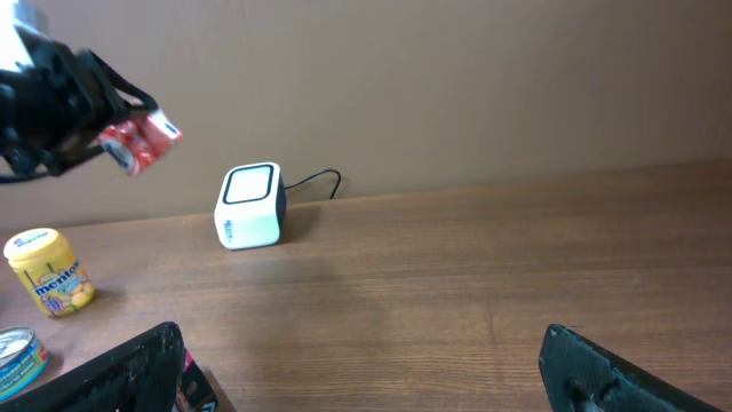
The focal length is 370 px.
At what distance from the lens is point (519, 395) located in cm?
27.5

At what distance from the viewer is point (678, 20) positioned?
19.83 inches

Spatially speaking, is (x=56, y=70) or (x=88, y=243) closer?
(x=56, y=70)

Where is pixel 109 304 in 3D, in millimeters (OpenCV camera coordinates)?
(-317, 125, 461)

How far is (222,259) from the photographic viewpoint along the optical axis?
1.712ft

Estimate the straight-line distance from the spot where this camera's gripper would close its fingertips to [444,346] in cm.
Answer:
25.9

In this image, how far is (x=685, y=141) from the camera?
0.571 meters

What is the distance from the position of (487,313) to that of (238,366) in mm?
239

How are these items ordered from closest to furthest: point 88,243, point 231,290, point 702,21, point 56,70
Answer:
point 56,70, point 231,290, point 702,21, point 88,243

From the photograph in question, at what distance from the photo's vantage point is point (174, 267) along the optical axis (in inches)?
20.55

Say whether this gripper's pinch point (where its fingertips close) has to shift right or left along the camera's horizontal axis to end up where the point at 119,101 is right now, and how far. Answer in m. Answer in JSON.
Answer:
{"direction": "left", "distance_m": 0.201}

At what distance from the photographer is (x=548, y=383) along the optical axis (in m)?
0.091

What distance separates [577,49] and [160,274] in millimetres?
669

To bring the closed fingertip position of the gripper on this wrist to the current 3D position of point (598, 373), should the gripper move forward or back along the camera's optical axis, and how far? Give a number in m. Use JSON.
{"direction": "back", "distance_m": 0.023}

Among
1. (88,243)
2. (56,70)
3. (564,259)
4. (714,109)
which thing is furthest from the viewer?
(88,243)

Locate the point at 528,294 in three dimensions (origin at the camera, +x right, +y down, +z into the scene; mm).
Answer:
(166, 89, 368)

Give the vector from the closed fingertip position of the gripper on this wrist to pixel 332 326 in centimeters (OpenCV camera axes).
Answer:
(-3.0, 8.6, 27.5)

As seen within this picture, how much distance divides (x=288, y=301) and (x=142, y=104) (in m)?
0.248

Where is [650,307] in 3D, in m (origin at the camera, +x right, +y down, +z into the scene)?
(0.259, 0.092, 0.331)

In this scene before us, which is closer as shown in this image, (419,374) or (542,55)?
(419,374)

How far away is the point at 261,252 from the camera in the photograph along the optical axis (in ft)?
1.712

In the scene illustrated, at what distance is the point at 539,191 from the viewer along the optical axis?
56.4 cm

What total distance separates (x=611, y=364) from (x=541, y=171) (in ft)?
1.973

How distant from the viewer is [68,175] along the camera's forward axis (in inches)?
27.12

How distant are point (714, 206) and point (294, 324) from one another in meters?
0.527

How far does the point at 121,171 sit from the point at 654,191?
0.868 metres

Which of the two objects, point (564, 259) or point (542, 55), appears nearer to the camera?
point (564, 259)
